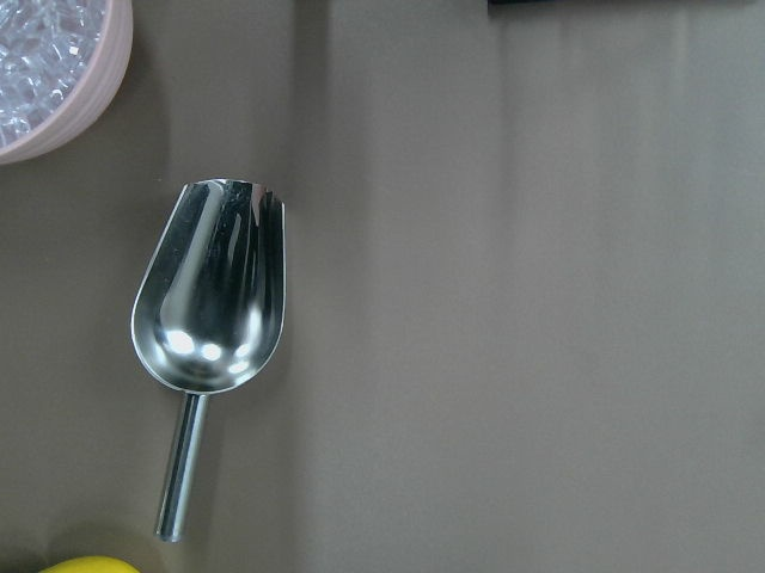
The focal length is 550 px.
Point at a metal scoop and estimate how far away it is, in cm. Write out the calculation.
Pixel: (208, 310)
Endpoints: (132, 330), (250, 378)
Size in the image = √((250 − 132)² + (378 − 330)²) = 127 px
Physical size ≈ 8.2 cm
Distance = focal length × physical size / size in the image = 550 × 8.2 / 127 = 35.5 cm
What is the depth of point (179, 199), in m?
0.384
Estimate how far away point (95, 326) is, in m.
0.399
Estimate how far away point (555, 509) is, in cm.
40.7
